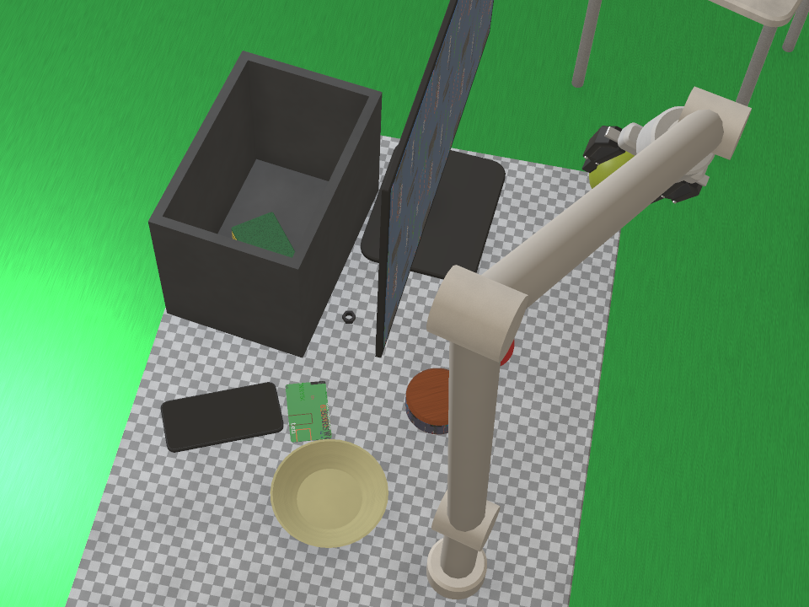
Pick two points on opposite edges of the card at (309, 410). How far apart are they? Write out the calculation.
True size ~ 5.2 cm
Edge pixels: (288, 413), (328, 409)
Apparent size = sqrt((328 - 288)**2 + (413 - 409)**2) = 40 px
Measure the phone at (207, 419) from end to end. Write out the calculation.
True size ~ 15.2 cm
Edge pixels: (164, 428), (279, 406)
Apparent size = sqrt((279 - 164)**2 + (428 - 406)**2) = 117 px
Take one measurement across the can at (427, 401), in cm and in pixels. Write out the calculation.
True size ~ 8.4 cm
Edge pixels: (427, 369), (427, 432)
Apparent size = 432 - 369 = 63 px
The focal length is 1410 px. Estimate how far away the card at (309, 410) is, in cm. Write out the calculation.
Depth = focal length * true size / apparent size = 1410 * 5.2 / 40 = 183.3 cm
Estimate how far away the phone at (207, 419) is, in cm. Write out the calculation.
Depth = focal length * true size / apparent size = 1410 * 15.2 / 117 = 183.2 cm
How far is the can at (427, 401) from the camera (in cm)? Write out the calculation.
Depth = focal length * true size / apparent size = 1410 * 8.4 / 63 = 188.0 cm
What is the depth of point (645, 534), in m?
2.74
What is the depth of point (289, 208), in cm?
202.6
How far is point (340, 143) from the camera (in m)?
1.97
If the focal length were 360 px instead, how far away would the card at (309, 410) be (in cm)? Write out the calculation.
Depth = focal length * true size / apparent size = 360 * 5.2 / 40 = 46.8 cm
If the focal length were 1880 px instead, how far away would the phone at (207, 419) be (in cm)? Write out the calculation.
Depth = focal length * true size / apparent size = 1880 * 15.2 / 117 = 244.2 cm
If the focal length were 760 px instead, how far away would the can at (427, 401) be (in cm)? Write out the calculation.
Depth = focal length * true size / apparent size = 760 * 8.4 / 63 = 101.3 cm
